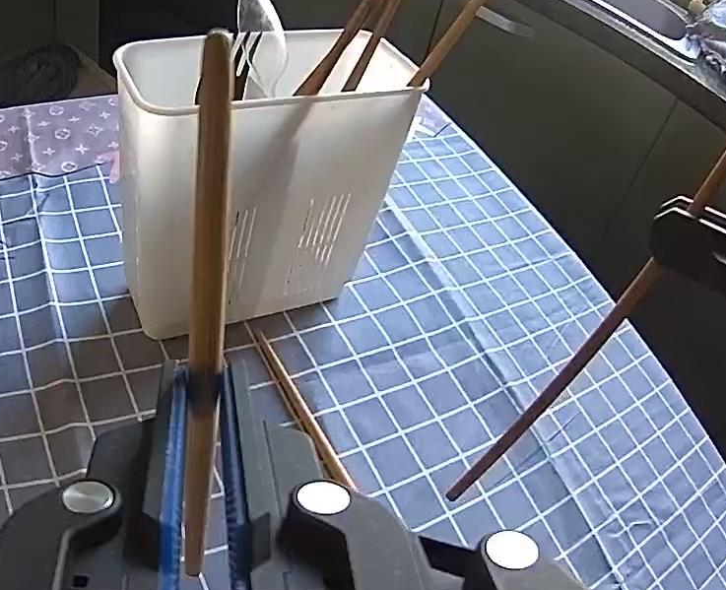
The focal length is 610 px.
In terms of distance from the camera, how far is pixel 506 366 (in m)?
0.392

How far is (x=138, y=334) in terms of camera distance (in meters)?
0.331

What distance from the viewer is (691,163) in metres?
0.784

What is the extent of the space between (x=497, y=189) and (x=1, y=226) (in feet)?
1.336

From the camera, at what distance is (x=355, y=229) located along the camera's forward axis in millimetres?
339

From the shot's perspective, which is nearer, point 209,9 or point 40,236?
point 40,236

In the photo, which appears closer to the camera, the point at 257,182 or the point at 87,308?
the point at 257,182

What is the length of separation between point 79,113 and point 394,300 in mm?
301

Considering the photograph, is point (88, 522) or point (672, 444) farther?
point (672, 444)

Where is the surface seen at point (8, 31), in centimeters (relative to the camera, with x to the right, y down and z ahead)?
(-108.6, -83.7, 153.6)

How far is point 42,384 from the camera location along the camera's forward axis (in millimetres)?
290

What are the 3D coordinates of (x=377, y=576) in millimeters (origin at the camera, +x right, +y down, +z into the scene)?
(4, 35, 71)

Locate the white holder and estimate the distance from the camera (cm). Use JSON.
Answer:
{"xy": [265, 189], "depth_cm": 27.7}

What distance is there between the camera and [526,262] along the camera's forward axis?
47.3 cm

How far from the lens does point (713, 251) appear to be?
0.552ft

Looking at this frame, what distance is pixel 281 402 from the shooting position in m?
0.331

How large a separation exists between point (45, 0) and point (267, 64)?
1.794 m

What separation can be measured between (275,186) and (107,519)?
0.727 feet
